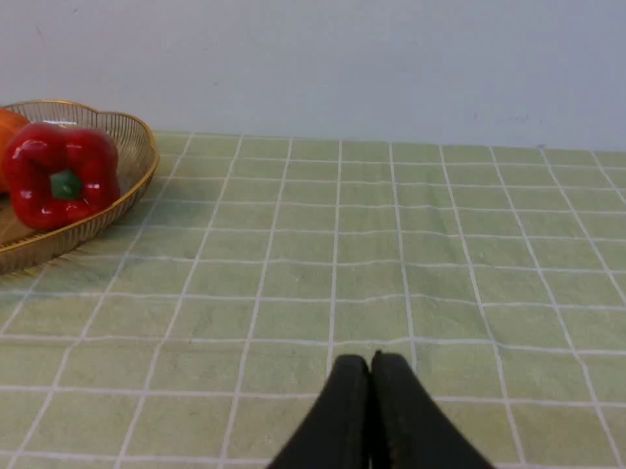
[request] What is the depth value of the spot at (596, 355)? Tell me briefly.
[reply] The depth at the spot at (596, 355) is 34.0 centimetres.
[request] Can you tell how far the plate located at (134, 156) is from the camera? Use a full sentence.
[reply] From the viewpoint of this photo, the plate located at (134, 156) is 49.6 centimetres away.
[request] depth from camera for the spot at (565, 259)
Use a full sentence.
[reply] Looking through the camera, the spot at (565, 259) is about 42.2 centimetres away.
